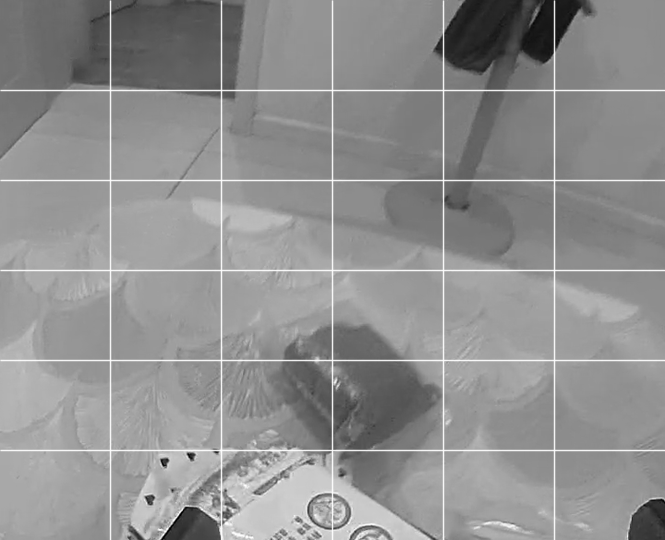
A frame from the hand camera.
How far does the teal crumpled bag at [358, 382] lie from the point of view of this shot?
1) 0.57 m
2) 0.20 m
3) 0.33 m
2
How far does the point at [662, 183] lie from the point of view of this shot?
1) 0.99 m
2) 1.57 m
2
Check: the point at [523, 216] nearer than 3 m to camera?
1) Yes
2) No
1
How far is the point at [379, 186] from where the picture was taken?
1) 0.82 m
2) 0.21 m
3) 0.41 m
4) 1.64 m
4
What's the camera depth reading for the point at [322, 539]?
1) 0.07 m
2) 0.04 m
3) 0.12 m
3
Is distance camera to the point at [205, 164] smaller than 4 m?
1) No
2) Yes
2
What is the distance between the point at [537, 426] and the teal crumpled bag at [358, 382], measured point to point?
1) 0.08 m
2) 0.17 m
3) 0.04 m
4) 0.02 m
1
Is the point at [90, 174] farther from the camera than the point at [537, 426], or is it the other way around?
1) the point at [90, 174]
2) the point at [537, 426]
1
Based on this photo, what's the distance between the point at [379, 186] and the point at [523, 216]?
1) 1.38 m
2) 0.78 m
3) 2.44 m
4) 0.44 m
4
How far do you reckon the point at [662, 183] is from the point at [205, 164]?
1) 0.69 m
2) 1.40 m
2
